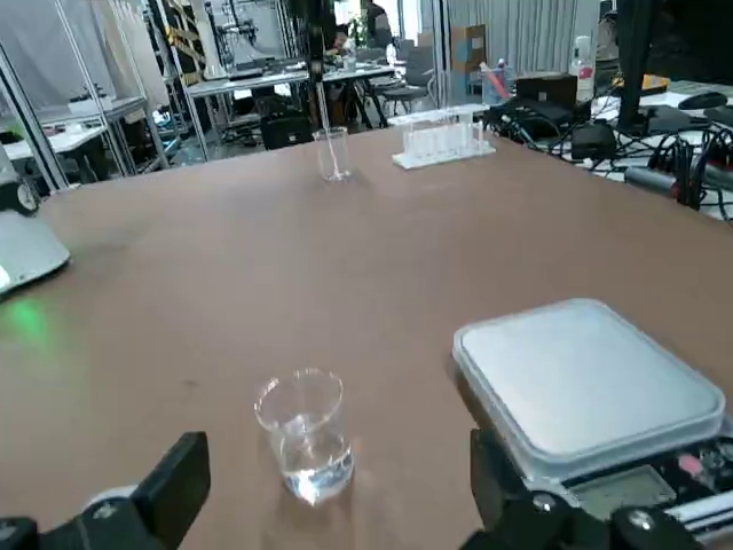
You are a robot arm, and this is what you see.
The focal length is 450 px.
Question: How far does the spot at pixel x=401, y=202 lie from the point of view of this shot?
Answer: Around 31.3 inches.

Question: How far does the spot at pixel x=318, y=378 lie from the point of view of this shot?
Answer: Around 12.3 inches.

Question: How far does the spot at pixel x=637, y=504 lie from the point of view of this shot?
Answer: Around 9.5 inches.

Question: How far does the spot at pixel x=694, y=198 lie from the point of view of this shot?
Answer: Around 25.0 inches.

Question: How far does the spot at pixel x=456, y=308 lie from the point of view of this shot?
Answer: Around 18.9 inches.

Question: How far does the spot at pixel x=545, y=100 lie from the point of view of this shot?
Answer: Around 46.3 inches.

